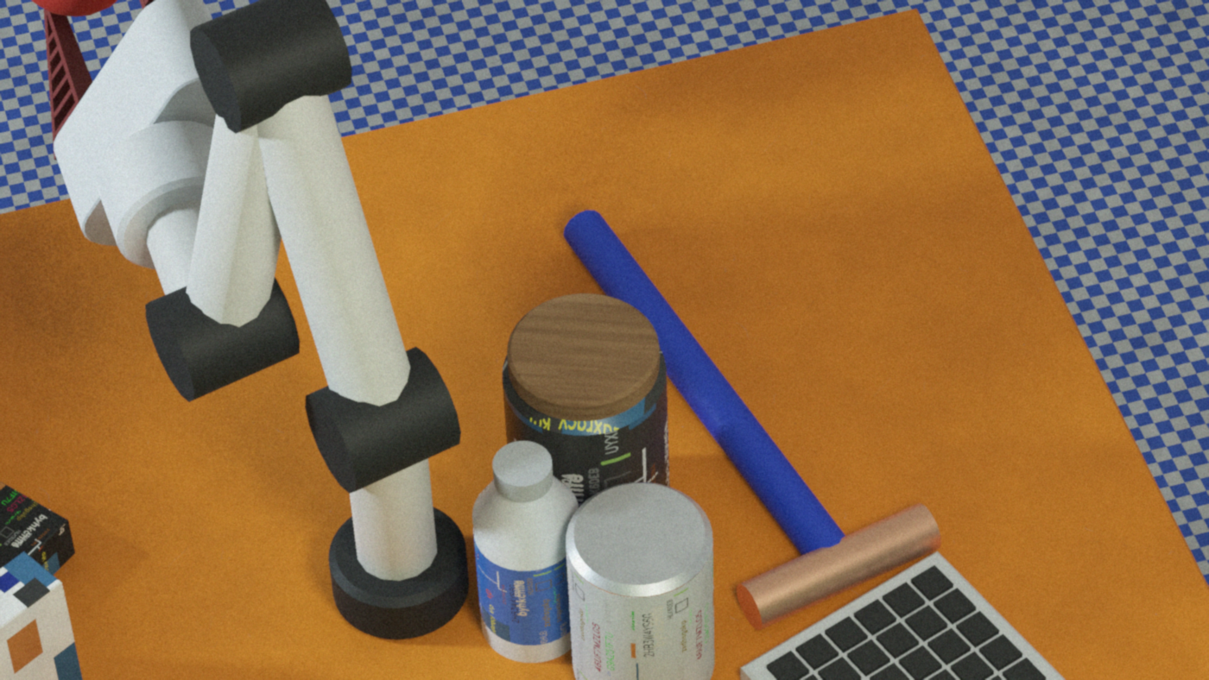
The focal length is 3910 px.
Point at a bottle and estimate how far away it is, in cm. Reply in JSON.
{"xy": [524, 555], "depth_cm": 198.0}
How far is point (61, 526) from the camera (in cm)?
208.0
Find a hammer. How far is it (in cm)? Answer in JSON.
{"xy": [756, 455], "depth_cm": 210.5}
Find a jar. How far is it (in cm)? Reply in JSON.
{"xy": [589, 392], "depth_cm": 198.4}
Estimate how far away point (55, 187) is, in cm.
334.0
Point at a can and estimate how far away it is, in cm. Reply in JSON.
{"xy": [641, 586], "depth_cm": 194.0}
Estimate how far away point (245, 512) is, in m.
2.12
